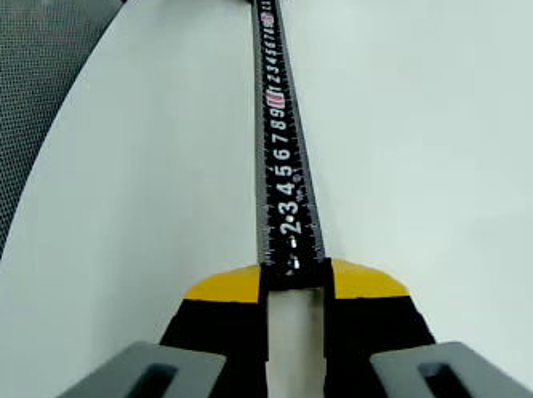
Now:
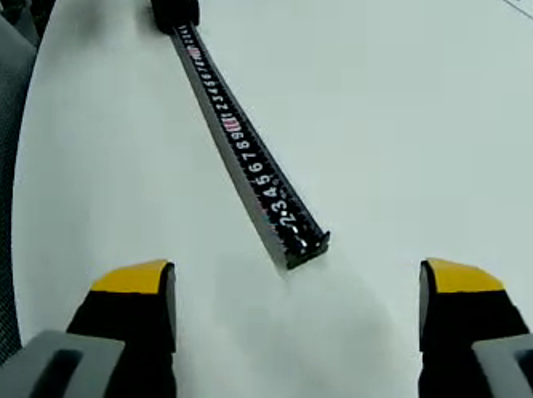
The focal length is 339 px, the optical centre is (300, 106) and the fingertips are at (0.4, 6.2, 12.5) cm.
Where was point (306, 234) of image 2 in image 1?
[305, 254]
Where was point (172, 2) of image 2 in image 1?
out of view
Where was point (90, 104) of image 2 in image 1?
[149, 62]
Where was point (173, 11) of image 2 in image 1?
out of view
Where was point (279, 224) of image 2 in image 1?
[277, 230]
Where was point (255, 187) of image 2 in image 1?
[269, 176]
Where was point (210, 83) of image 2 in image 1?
[271, 52]
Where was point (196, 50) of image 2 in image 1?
[270, 18]
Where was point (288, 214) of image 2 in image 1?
[294, 222]
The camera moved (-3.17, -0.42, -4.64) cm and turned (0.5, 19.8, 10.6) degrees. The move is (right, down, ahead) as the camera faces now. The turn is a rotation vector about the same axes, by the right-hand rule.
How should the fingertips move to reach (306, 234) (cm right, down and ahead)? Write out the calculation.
In image 1: (305, 254)
Lens distortion: small
Corrected for the turn = (305, 254) rotated by (-0.5, -19.8, -10.6) degrees = (214, 271)
Disparity in x = 214 - 306 = -92 px
Pixels from centre = 214 - 300 = -86 px
Depth = (focal length * move right - pixels from centre * move ahead) / disparity = (339 * (-3.17) - (-86) * (-4.64)) / (-92) = (-1074.63 - 399.04) / (-92) = -1473.67 / (-92) = 16.0 cm
Right of the camera: about 0.3 cm
Down from the camera: about 6.4 cm
Offset = (right, down, depth) - fingertips = (0.3, 6.4, 16.0) - (0.4, 6.2, 12.5) = (-0.1, 0.2, 3.5) cm
Between the fingers? no
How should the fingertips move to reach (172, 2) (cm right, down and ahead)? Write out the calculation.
In image 1: out of view, so can't triangulate
Depth by eye: about 29.8 cm
Right of the camera: about -12.3 cm
Down from the camera: about -10.0 cm
Offset = (right, down, depth) - fingertips = (-12.3, -10.0, 29.8) - (0.4, 6.2, 12.5) = (-12.7, -16.2, 17.3) cm
Between the fingers? no
